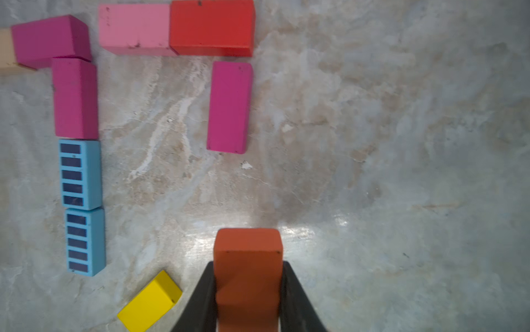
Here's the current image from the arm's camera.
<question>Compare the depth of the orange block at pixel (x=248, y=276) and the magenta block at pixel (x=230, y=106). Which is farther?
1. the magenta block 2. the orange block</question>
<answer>1</answer>
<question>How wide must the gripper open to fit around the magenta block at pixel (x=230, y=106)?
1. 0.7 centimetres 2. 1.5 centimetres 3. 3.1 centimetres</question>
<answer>3</answer>
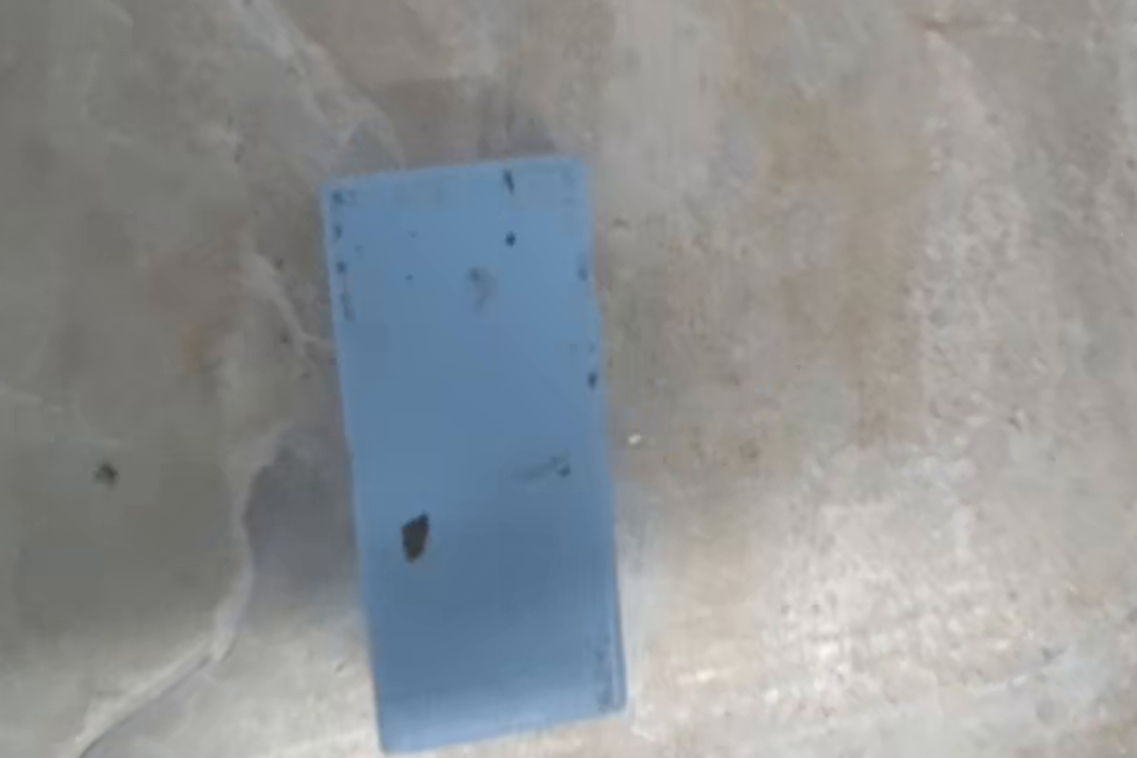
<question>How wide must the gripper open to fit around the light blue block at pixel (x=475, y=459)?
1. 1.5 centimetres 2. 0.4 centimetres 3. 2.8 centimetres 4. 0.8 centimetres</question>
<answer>3</answer>
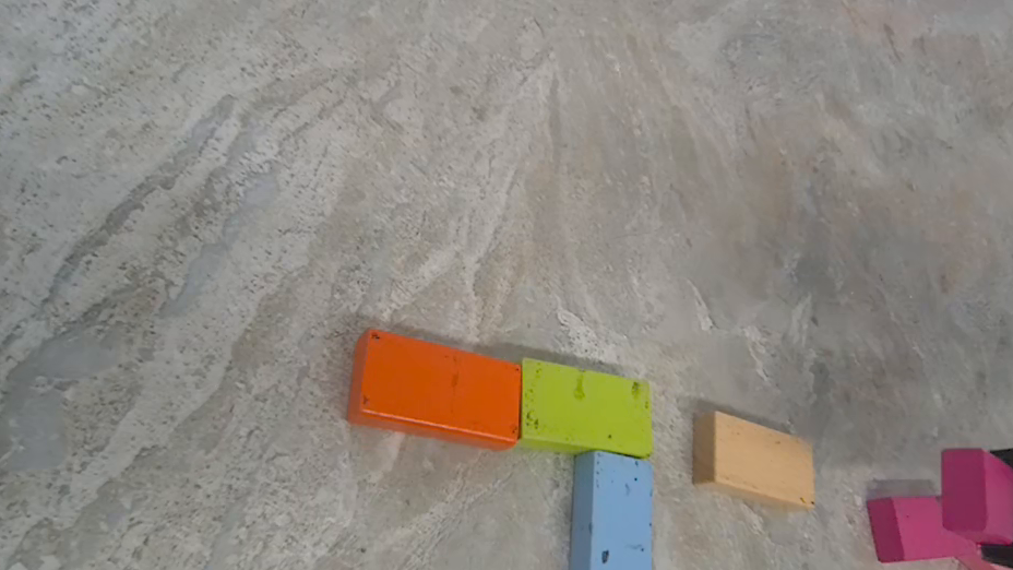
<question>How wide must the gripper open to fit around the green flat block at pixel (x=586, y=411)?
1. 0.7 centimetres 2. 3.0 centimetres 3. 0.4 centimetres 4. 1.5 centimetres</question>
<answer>2</answer>
